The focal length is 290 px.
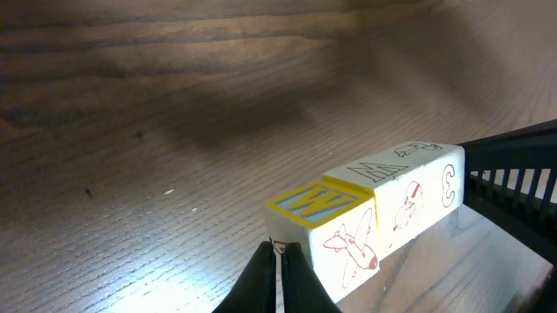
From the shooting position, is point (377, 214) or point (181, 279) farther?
point (181, 279)

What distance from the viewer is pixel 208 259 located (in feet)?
0.555

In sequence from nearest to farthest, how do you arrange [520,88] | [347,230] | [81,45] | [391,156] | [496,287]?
[347,230] → [391,156] → [81,45] → [496,287] → [520,88]

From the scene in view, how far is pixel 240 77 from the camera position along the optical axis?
0.185 metres

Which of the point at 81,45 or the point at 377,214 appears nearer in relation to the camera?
the point at 377,214

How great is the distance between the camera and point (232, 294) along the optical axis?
2.41 inches

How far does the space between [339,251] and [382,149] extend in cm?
17.4

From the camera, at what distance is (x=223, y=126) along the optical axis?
0.582 feet

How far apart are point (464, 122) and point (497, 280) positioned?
0.189m

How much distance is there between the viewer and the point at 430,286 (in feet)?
0.875

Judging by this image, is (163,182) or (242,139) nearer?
(163,182)

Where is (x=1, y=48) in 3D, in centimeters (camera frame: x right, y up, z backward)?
(-12.6, 4.9, -12.9)

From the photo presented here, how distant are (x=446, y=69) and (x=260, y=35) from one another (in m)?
0.217

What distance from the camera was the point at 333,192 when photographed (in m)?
0.104

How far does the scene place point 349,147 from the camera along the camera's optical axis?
0.742ft

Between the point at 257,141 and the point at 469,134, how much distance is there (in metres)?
0.258

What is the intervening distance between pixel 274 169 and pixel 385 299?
0.152 m

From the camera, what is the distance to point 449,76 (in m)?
0.299

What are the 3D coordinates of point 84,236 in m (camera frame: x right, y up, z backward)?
(-0.096, -0.040, -0.140)

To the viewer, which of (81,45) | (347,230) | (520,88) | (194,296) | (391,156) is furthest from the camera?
(520,88)

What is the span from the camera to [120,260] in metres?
0.147

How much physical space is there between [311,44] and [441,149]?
0.426 feet

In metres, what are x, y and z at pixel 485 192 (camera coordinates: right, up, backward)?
(0.099, -0.017, -0.135)
